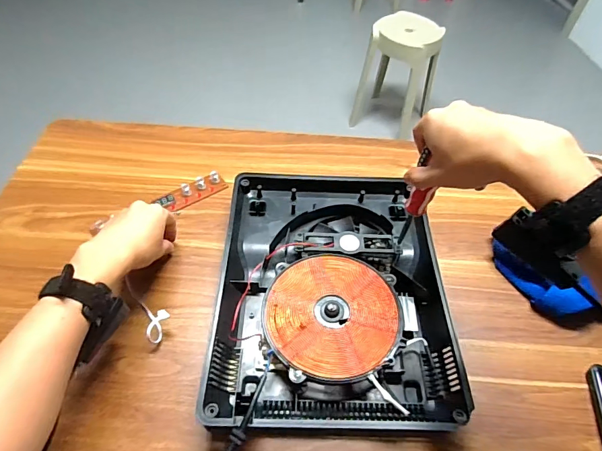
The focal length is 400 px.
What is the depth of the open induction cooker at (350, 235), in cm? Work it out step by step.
Edge pixels: (197, 398), (472, 398)
True size: about 35.4 cm
Size in the image = 472 - 197 = 275 px
Depth = focal length * true size / size in the image = 400 * 35.4 / 275 = 51.5 cm
